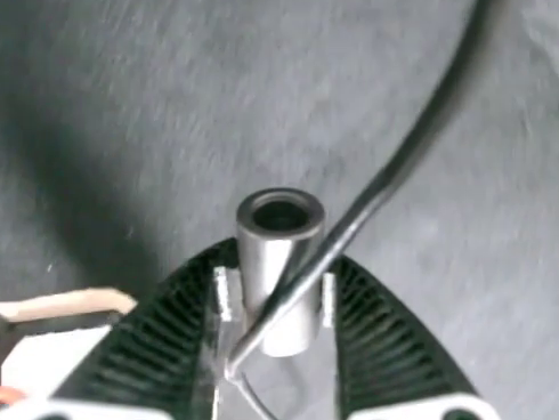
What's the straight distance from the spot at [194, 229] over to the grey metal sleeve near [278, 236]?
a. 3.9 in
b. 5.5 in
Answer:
b
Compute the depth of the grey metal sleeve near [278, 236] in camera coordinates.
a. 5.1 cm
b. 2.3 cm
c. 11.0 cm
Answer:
c
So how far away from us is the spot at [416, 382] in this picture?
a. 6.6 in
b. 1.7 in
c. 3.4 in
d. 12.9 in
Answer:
c
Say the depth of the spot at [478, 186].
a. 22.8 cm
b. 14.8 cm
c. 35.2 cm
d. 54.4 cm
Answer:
a
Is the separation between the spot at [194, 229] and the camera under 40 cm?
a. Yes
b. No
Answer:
a
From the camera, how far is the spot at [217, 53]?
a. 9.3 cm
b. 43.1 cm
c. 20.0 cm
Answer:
c
